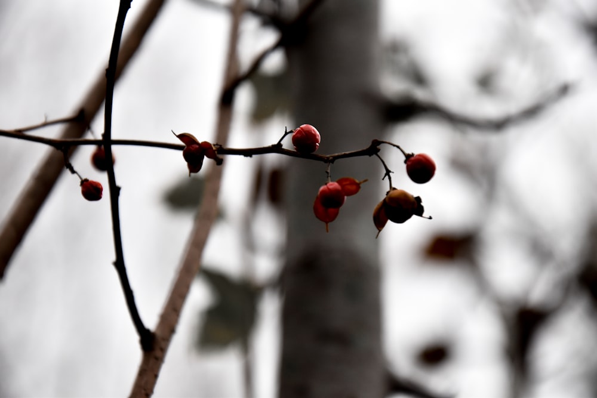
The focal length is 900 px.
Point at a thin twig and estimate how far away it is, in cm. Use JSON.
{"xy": [387, 170], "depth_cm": 22.2}
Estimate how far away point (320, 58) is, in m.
0.40
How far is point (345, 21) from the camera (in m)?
0.41
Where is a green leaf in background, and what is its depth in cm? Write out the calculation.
Pixel: (227, 311)
Edge pixels: (218, 348), (235, 280)
Size in pixels = √((235 − 218)² + (348 − 280)²) = 70 px
Real size ≈ 4.0 cm
Distance from the camera = focal length × real size / size in pixels = 900 × 4.0 / 70 = 51.4 cm
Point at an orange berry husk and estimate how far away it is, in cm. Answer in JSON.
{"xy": [379, 217], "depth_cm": 21.5}
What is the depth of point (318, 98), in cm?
39.3
